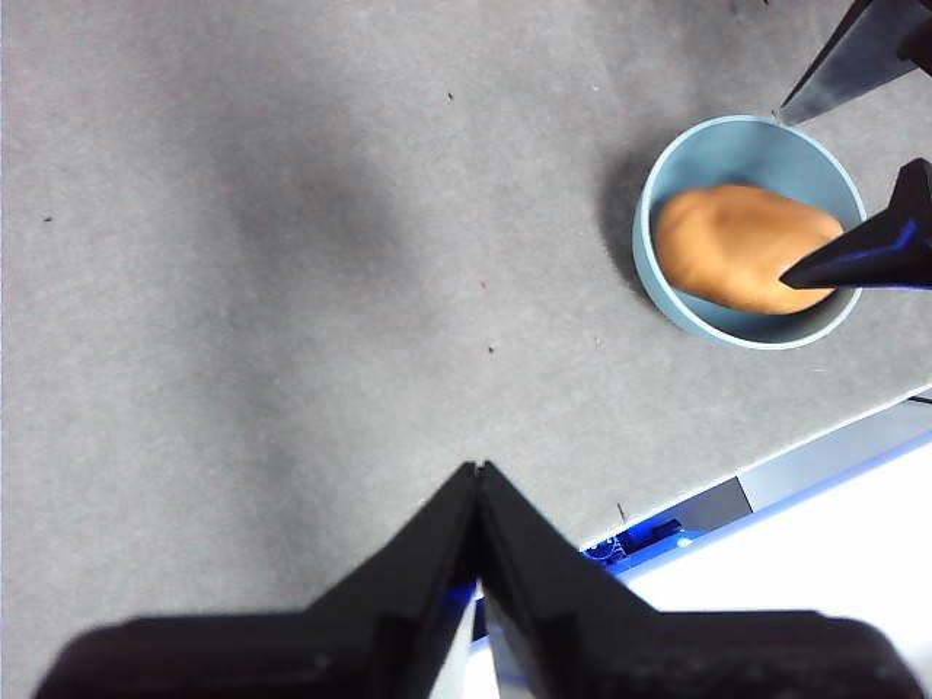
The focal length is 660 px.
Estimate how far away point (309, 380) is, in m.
0.337
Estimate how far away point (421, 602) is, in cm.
8.0
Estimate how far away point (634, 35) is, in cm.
39.7
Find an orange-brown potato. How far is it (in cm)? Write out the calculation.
Position in the image: (739, 246)
Opposite edges: (734, 308), (757, 186)
Span in the image = √((757 - 734)² + (308 - 186)²) = 124 px
Real span ≈ 6.1 cm
Distance from the camera = focal length × real span / span in the image = 660 × 6.1 / 124 = 32.5 cm
